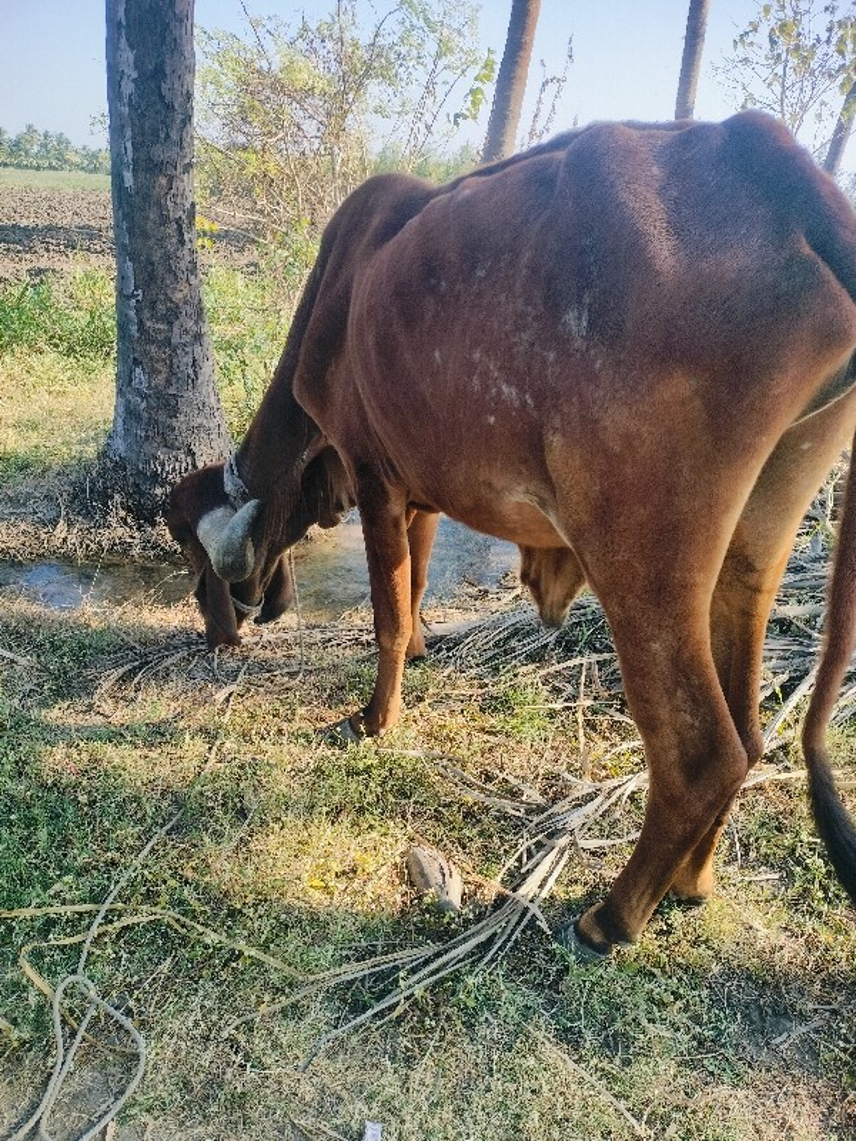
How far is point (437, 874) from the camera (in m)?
2.787
